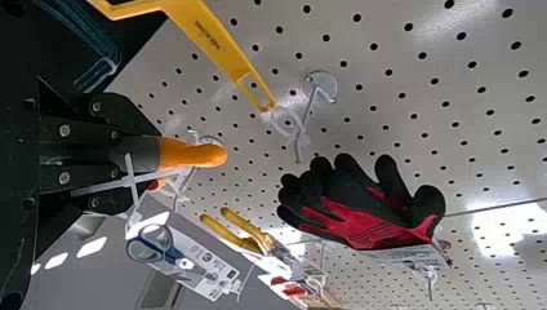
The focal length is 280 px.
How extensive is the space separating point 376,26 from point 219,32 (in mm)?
130

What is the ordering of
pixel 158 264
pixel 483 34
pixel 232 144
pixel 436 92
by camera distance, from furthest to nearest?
1. pixel 158 264
2. pixel 232 144
3. pixel 436 92
4. pixel 483 34

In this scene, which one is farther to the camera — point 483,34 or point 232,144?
point 232,144

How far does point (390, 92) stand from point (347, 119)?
0.051m

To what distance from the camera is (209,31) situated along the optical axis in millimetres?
170

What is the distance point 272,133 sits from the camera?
33.2cm

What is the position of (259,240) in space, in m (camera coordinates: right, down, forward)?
(-0.017, 0.107, 0.345)

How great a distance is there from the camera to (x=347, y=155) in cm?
20.6

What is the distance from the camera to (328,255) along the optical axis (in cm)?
53.5

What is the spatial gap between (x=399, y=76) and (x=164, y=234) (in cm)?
41.2

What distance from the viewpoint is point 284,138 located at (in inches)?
13.13

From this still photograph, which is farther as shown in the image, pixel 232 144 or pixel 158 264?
pixel 158 264

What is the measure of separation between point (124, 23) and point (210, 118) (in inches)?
5.24

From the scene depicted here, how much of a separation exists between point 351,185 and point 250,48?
0.156 meters

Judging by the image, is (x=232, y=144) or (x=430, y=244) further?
(x=232, y=144)

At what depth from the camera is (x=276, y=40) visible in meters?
0.249

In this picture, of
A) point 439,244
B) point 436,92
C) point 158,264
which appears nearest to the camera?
point 436,92

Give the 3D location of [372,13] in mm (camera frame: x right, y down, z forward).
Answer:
(77, -110, 217)

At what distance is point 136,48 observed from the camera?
308mm

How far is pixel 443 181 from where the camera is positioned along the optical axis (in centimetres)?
33.2

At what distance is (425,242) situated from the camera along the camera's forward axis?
0.258 meters

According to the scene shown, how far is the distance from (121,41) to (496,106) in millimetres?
382

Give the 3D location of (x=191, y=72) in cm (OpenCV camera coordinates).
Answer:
(-8.6, -8.5, 29.2)
